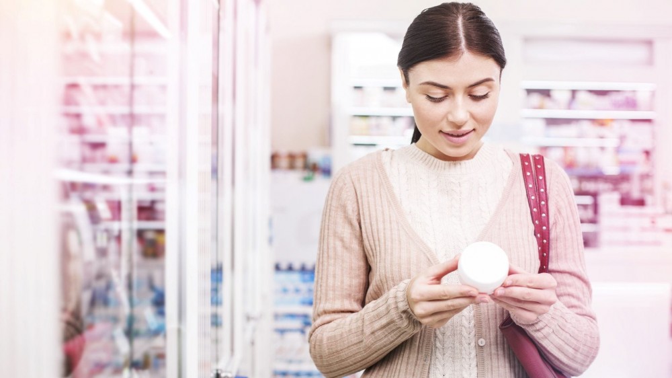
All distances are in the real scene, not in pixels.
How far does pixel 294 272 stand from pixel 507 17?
327 centimetres

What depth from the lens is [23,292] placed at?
66 centimetres

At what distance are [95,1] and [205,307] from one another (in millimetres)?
792

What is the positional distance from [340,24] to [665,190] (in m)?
3.41

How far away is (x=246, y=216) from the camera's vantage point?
9.55 feet

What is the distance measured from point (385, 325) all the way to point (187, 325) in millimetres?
552

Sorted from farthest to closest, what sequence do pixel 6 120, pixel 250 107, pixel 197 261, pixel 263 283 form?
pixel 263 283 > pixel 250 107 > pixel 197 261 > pixel 6 120

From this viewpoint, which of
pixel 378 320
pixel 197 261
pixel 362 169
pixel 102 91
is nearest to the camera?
pixel 378 320

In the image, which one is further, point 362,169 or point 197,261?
point 197,261

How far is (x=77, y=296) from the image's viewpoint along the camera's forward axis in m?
1.06

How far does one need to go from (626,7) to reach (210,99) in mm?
5564

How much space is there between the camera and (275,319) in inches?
178

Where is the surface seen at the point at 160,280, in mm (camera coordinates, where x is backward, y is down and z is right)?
(-1615, 248, -472)

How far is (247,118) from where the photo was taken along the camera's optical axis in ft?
9.77

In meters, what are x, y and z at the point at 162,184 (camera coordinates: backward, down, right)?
(-1.64, -0.01, -0.47)

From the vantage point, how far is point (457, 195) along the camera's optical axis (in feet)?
3.81

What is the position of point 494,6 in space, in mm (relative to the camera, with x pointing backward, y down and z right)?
(-5816, -1773, 1538)

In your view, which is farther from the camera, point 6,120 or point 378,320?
point 378,320

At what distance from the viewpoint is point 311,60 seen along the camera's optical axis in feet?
18.8

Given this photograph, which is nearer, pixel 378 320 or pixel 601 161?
pixel 378 320

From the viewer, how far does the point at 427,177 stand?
3.90 ft

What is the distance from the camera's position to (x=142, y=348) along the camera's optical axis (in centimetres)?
163

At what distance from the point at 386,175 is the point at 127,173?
970 mm
